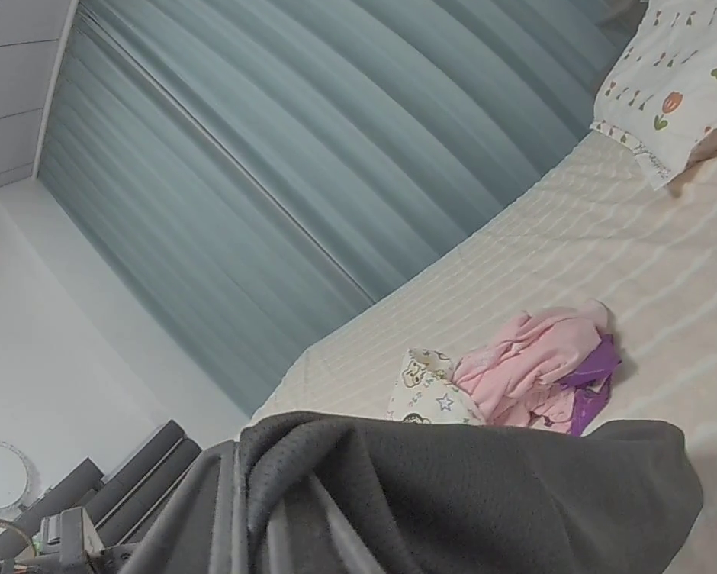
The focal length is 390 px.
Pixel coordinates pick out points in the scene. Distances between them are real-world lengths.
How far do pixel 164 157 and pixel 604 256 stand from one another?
2.219 m

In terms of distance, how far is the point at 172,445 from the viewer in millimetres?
2507

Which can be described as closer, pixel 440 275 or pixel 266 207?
pixel 440 275

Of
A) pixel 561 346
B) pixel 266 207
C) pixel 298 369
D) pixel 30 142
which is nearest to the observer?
pixel 561 346

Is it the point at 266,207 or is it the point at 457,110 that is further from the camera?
the point at 266,207

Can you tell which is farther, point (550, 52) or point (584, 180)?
point (550, 52)

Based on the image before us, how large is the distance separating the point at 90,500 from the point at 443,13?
125.72 inches

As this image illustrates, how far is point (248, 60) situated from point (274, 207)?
76.0 cm

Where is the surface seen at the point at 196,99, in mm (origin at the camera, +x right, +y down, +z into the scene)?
(-818, -993, 1817)

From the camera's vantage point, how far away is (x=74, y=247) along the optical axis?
2598mm

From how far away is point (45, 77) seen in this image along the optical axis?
1917 mm

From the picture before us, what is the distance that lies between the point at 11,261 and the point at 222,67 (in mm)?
2538

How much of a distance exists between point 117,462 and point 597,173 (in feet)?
10.458

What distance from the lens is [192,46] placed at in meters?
1.669

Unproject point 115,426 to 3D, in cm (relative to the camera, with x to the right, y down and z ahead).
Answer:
(-176.8, 112.1, 255.9)

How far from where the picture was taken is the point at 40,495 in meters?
1.934

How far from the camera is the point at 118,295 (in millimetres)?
2703

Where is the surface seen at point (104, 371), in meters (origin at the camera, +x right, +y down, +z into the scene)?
(-1.947, 0.725, 2.673)

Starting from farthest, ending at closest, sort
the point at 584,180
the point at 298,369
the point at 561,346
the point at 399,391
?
the point at 298,369 → the point at 584,180 → the point at 399,391 → the point at 561,346

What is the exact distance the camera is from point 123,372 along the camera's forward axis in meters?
2.580

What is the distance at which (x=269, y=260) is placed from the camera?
2.201m

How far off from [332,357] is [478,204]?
2.878 ft

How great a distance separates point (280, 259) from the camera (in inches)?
85.52
